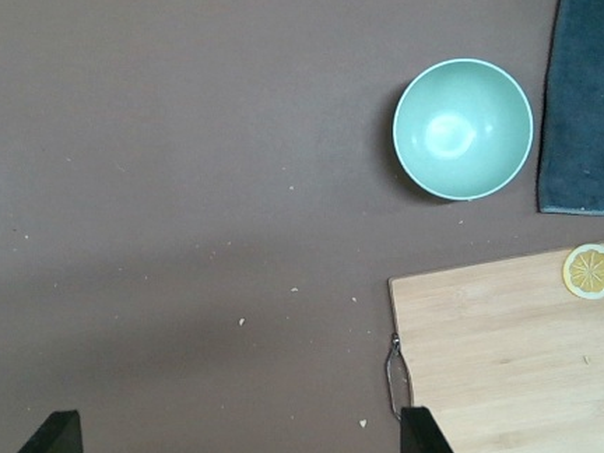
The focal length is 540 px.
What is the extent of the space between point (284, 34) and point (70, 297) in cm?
36.0

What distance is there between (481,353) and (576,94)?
0.941ft

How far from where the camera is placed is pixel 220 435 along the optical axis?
591mm

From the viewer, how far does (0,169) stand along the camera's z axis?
0.558 m

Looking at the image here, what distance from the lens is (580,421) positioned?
58.8 centimetres

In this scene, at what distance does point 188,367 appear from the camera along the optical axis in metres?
0.583

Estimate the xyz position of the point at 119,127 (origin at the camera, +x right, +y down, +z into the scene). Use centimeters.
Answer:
(-19.2, -10.4, 55.9)

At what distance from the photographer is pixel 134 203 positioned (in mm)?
566

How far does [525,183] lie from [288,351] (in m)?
0.308

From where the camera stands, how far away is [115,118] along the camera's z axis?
1.832 ft

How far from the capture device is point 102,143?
560 mm

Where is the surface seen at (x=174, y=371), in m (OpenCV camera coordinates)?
(-0.139, 0.157, 0.583)

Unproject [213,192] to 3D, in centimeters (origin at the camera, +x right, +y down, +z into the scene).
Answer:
(-9.4, -3.6, 56.8)

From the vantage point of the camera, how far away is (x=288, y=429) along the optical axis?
0.593m

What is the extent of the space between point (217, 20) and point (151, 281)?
0.283m

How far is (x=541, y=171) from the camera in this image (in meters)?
0.574

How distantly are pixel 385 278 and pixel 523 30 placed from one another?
297 mm

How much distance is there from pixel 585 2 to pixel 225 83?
1.240ft
